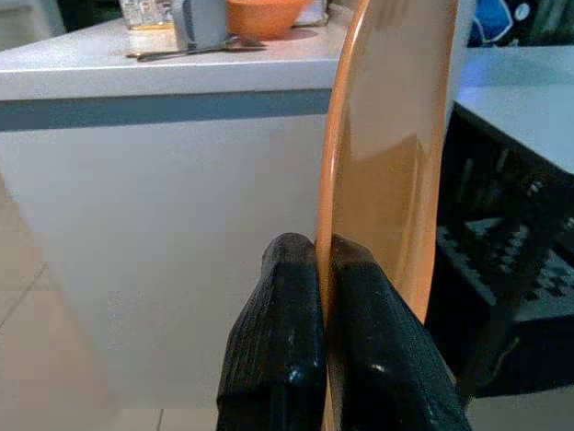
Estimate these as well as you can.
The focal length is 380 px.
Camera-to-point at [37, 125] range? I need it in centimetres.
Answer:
47.0 centimetres
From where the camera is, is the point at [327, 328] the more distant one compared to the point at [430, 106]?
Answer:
no
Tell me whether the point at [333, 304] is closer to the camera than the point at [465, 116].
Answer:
yes
